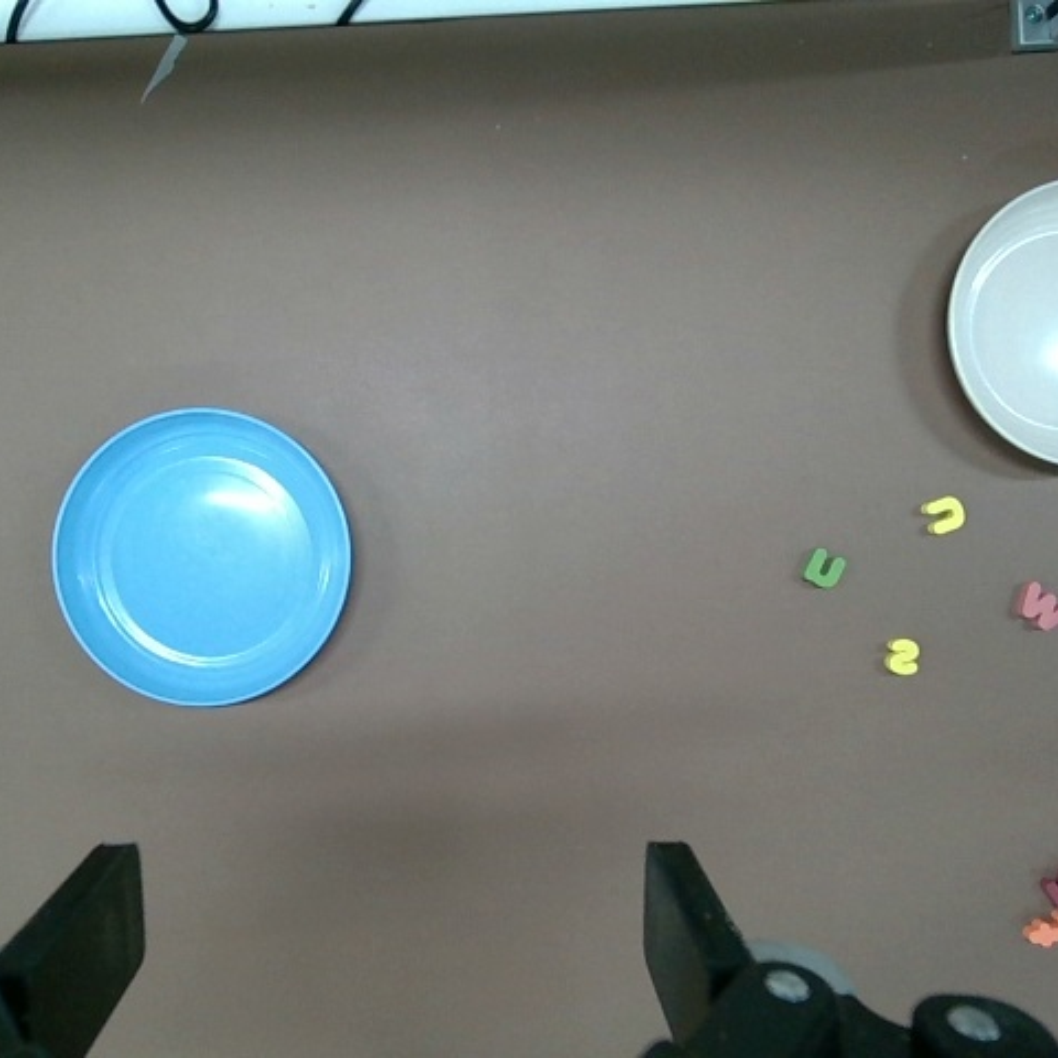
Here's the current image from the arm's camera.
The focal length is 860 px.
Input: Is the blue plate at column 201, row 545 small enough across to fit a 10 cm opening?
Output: Nope
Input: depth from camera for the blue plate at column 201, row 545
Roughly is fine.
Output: 58 cm
